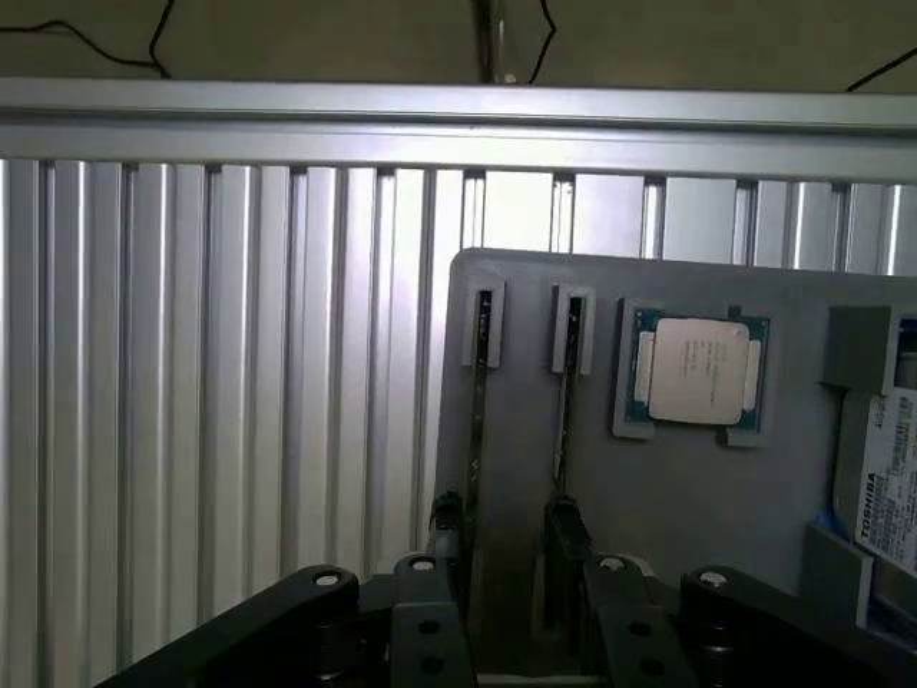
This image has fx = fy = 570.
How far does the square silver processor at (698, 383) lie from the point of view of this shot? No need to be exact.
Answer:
about 23 cm
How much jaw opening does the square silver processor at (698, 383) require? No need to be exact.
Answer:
about 4 cm
